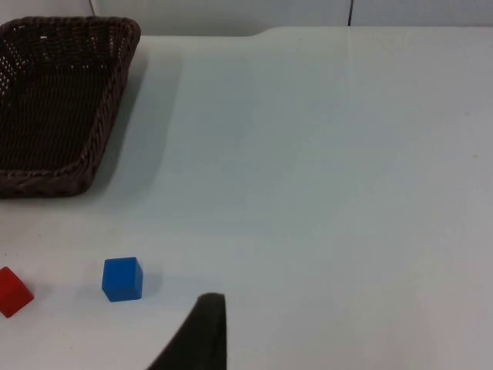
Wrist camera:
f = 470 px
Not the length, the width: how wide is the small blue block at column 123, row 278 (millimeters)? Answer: approx. 38 mm
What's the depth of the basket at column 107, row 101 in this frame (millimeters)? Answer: approx. 535 mm
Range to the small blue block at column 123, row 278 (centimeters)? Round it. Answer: approx. 42 cm
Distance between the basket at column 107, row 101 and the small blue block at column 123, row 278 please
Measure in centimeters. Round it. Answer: approx. 22 cm
